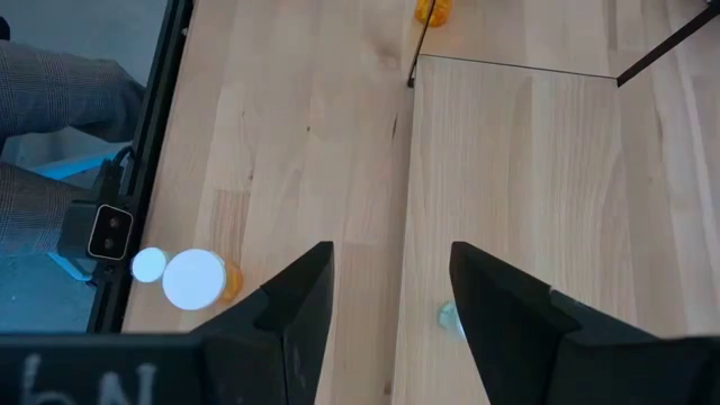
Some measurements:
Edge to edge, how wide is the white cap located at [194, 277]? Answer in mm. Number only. 45
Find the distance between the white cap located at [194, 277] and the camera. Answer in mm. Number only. 274
